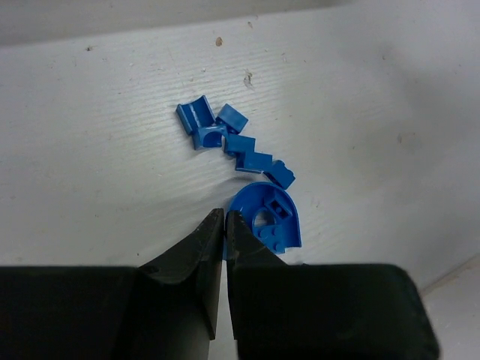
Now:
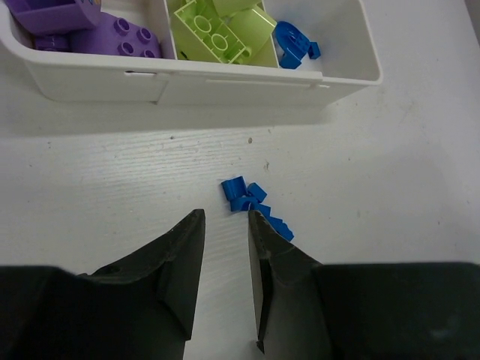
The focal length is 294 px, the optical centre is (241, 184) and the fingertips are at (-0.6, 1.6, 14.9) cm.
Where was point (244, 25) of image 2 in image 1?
out of view
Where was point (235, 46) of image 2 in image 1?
out of view
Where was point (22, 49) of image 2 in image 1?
out of view
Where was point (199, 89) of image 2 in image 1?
out of view
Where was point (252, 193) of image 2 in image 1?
[224, 120]
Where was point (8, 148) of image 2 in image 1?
out of view
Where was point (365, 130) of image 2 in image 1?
[409, 11]
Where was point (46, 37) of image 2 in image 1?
out of view
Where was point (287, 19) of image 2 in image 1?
out of view
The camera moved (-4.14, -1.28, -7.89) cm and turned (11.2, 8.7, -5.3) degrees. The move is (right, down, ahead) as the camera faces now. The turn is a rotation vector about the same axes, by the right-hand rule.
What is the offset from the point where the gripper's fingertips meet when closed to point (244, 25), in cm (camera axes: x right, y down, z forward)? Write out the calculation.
Match in image 1: out of view, so can't triangulate
Depth by eye ≈ 22.3 cm
Right of the camera = (x − centre x) × depth ÷ focal length = (244 − 241) × 22.3 ÷ 294 = 0.2 cm
Down from the camera = (y − centre y) × depth ÷ focal length = (25 − 184) × 22.3 ÷ 294 = -12.1 cm
Offset = (right, down, depth) − fingertips = (0.2, -12.1, 22.3) − (-0.6, 1.6, 14.9) = (0.8, -13.7, 7.4) cm
Between the fingers? no
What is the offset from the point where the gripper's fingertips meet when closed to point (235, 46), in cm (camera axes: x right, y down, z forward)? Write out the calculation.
Match in image 1: out of view, so can't triangulate
Depth by eye ≈ 21.3 cm
Right of the camera = (x − centre x) × depth ÷ focal length = (235 − 241) × 21.3 ÷ 294 = -0.4 cm
Down from the camera = (y − centre y) × depth ÷ focal length = (46 − 184) × 21.3 ÷ 294 = -10.0 cm
Offset = (right, down, depth) − fingertips = (-0.4, -10.0, 21.3) − (-0.6, 1.6, 14.9) = (0.2, -11.6, 6.4) cm
Between the fingers? no
